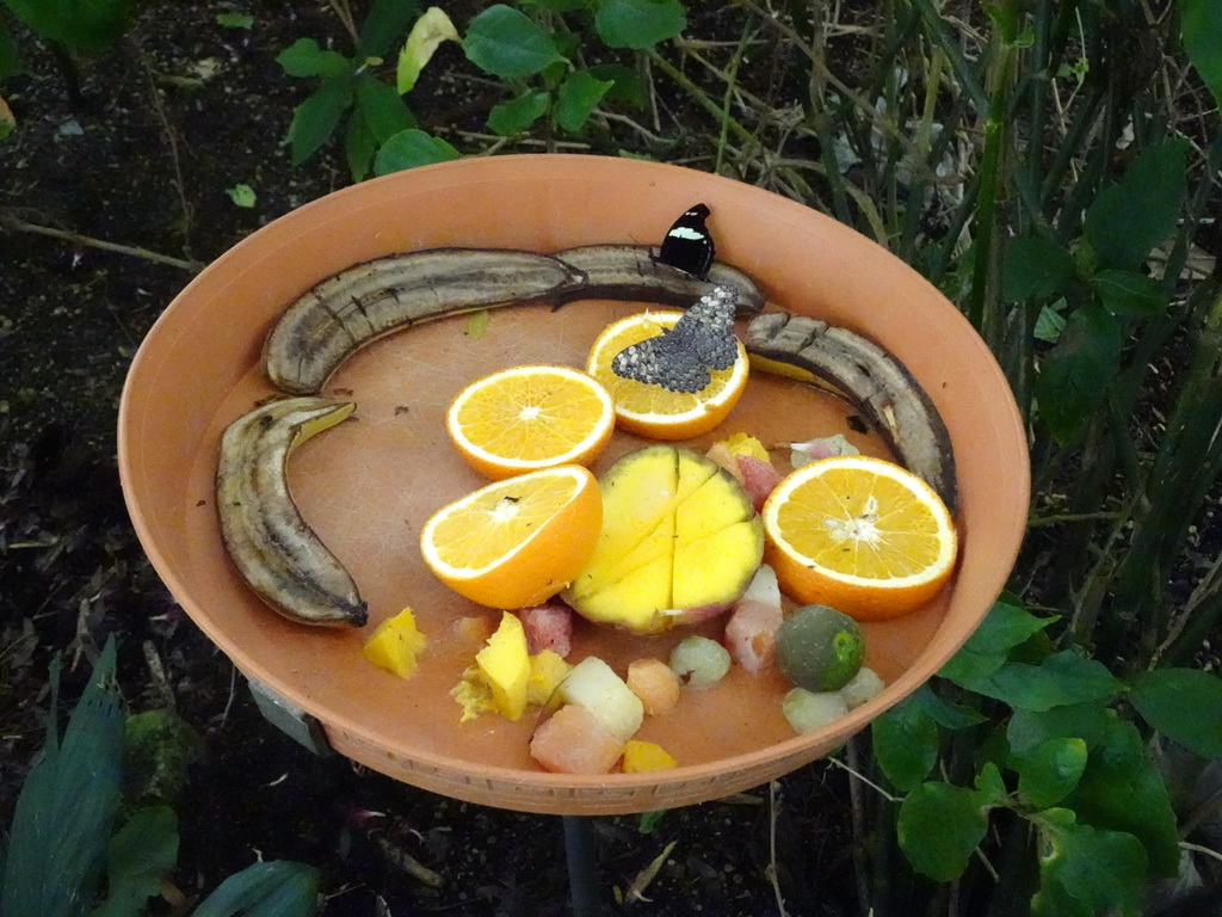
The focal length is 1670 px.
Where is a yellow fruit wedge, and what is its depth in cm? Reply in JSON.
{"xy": [668, 543], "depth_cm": 66.3}
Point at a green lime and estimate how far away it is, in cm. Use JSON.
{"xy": [819, 648], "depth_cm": 61.4}
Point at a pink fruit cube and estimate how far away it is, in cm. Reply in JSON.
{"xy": [574, 744], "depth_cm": 61.1}
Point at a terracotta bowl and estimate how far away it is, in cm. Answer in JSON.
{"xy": [424, 467], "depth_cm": 70.9}
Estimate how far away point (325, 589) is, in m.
0.645
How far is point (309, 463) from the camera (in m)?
0.706
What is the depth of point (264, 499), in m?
0.672
